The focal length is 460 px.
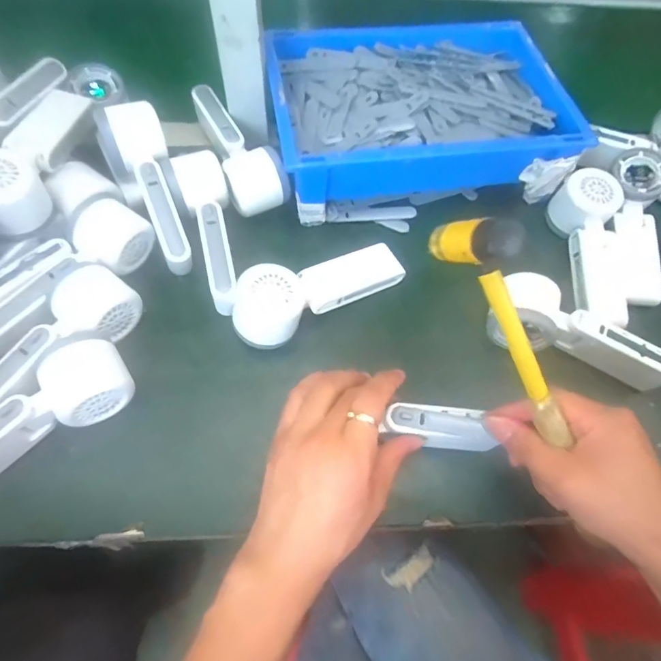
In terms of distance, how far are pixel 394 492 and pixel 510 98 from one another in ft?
1.386

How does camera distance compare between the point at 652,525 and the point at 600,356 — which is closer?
the point at 652,525

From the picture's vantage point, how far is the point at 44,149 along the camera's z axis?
1.308ft

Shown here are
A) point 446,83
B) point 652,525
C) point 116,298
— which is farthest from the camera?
point 446,83

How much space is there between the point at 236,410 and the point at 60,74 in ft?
1.240

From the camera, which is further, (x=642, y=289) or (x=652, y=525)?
(x=642, y=289)

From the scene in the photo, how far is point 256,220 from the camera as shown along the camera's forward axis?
0.463m

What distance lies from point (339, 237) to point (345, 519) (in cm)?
29.9

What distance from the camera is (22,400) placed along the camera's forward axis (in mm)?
338

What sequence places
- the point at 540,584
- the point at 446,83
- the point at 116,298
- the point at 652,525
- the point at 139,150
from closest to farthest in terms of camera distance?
1. the point at 652,525
2. the point at 116,298
3. the point at 139,150
4. the point at 446,83
5. the point at 540,584

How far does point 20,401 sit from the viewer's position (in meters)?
0.337

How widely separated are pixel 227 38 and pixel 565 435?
433 mm

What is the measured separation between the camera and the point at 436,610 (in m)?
0.425

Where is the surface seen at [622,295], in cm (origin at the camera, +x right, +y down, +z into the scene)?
(28.5, -3.4, 44.6)

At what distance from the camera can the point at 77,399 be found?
0.347m

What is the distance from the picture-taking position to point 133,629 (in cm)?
55.9

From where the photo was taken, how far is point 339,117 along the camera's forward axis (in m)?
0.464

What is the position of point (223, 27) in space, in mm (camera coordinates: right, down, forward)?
(-95, -270, 408)

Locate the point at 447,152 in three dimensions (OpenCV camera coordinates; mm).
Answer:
(112, -169, 436)

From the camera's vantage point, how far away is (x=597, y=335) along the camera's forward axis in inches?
15.67

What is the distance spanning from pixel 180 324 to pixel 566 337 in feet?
1.164

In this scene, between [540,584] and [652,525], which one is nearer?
[652,525]

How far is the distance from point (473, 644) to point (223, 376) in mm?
330
